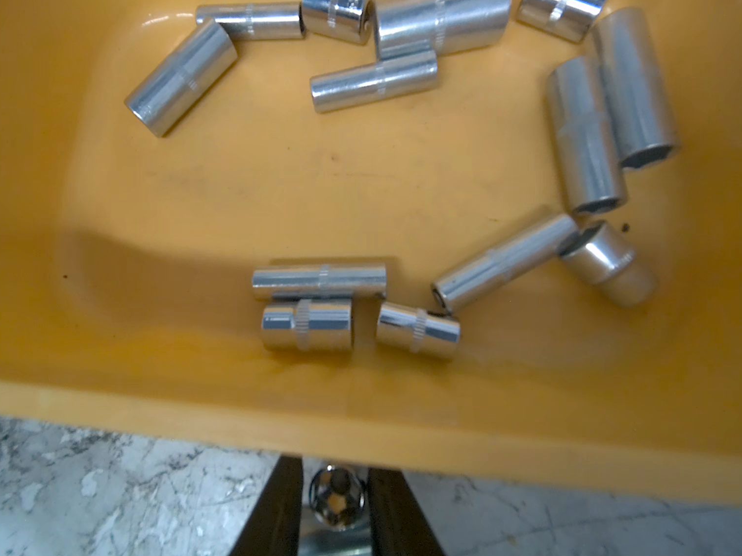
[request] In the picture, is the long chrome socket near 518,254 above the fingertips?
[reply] Yes.
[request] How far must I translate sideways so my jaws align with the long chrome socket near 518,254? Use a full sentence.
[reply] I need to move sideways to line up with the long chrome socket near 518,254, and the move is 58mm to the right.
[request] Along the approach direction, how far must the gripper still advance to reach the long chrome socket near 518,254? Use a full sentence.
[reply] Looking down the gripper's axis, the fingertips are behind the long chrome socket near 518,254 by 36mm.
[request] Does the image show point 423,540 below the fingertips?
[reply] Yes.
